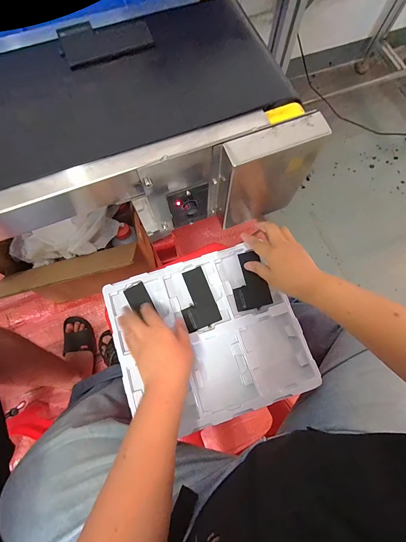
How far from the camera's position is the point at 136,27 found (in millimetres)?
333

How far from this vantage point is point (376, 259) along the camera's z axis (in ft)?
3.57

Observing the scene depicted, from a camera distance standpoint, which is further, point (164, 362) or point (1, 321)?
point (1, 321)

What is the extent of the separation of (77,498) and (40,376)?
1.526ft

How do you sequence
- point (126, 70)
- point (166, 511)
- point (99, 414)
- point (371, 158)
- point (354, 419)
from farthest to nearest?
point (371, 158), point (99, 414), point (354, 419), point (126, 70), point (166, 511)

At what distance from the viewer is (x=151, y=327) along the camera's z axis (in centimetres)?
38.1

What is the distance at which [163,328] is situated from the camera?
0.38 meters

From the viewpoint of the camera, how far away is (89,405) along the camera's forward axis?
50.2 centimetres

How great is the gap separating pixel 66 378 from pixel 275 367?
0.66m

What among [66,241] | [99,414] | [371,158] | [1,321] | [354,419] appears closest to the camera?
[354,419]

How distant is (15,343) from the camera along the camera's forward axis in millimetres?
684

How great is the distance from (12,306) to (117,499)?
0.90m

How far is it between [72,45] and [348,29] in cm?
145.5

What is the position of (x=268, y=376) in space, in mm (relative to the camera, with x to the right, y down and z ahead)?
(115, 184, 464)

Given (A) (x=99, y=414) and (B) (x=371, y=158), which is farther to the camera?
(B) (x=371, y=158)

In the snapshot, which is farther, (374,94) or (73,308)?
(374,94)

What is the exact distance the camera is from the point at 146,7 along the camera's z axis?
0.36 m

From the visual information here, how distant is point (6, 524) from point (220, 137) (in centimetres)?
57.8

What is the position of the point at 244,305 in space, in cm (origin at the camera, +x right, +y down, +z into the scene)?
(7.5, 6.2, 48.2)

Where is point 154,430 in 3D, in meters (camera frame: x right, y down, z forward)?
(-0.052, 0.170, 0.286)

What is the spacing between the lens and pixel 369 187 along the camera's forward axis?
1.15m

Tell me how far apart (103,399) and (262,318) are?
1.146ft

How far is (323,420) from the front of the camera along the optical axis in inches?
16.45
